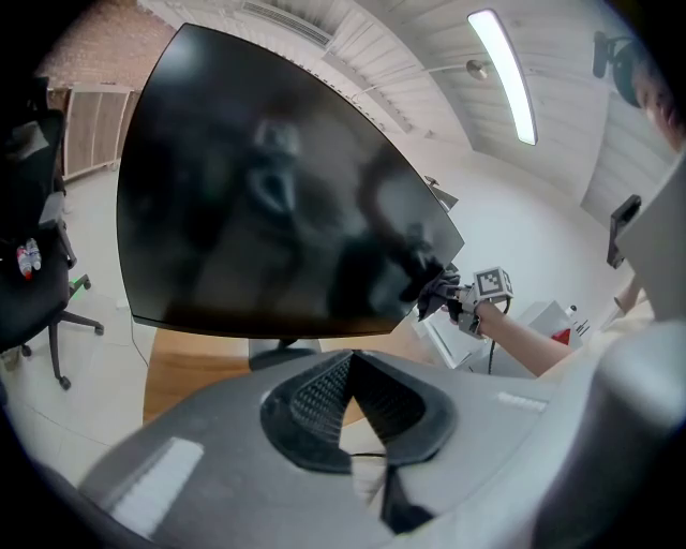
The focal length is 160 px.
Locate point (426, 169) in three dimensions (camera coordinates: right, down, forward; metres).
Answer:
(1.380, -1.769, 2.359)

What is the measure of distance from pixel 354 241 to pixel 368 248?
0.090 feet

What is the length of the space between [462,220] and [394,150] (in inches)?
88.91

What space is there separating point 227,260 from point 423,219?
0.926 ft

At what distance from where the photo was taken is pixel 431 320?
2.886 feet

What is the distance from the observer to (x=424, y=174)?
2.360m

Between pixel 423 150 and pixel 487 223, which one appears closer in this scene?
pixel 487 223

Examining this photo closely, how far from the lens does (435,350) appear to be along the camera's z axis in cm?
78.5

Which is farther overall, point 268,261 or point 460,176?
point 460,176

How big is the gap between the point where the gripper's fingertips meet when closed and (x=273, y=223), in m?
0.142

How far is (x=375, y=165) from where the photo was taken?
0.545 ft

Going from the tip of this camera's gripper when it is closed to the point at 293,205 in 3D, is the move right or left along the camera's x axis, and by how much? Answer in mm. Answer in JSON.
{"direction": "left", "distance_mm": 62}

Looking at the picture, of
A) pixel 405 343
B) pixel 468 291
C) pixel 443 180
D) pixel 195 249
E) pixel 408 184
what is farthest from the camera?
pixel 443 180

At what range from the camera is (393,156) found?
16.7 cm

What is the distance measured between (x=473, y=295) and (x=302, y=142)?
1.366ft

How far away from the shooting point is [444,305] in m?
0.408

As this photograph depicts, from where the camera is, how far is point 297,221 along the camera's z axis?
0.168 meters

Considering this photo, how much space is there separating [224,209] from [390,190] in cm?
19.1

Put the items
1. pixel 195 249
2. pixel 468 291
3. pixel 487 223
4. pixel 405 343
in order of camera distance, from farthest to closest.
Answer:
pixel 487 223 > pixel 405 343 > pixel 468 291 > pixel 195 249

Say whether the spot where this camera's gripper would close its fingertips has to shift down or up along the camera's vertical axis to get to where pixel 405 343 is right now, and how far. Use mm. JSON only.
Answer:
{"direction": "down", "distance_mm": 284}

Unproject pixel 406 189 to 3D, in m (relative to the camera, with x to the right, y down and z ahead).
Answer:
(0.083, -0.114, 0.200)

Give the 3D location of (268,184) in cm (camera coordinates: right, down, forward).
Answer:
(-7.4, -8.4, 13.5)

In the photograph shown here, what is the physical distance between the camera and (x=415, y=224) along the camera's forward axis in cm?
24.3

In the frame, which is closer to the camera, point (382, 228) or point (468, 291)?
point (382, 228)

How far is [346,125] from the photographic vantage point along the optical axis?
130mm

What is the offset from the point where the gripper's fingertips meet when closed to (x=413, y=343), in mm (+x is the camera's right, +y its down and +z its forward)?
(327, 301, 626)

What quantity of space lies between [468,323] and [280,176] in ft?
1.464
